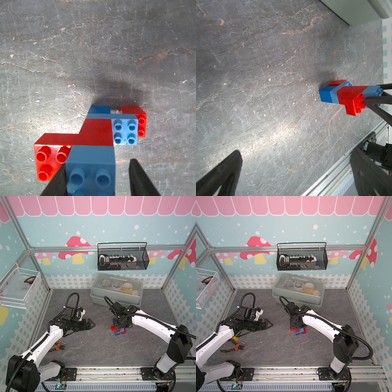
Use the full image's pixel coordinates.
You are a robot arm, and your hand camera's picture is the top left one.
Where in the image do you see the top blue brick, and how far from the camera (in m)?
[90, 157], 0.082 m

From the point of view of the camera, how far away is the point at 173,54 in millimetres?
196

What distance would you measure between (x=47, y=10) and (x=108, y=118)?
0.17m

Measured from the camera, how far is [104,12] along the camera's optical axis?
188mm

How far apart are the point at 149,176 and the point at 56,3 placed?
0.31m

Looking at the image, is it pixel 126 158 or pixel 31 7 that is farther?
pixel 126 158

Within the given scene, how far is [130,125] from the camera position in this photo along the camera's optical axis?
0.502 ft

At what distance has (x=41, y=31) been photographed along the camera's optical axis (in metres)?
0.20

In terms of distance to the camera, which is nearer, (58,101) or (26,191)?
(58,101)

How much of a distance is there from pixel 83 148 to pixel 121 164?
0.17m

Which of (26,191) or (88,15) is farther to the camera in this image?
(26,191)

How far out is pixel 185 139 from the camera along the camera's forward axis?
0.720 ft

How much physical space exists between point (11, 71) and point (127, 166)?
0.25m

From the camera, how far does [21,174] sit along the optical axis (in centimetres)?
23.8

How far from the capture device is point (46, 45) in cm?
19.8

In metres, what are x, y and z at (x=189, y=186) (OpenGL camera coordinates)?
(0.170, -0.153, -0.235)

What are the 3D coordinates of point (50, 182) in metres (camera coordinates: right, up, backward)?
(-0.028, -0.047, -0.075)

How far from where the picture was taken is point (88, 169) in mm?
77
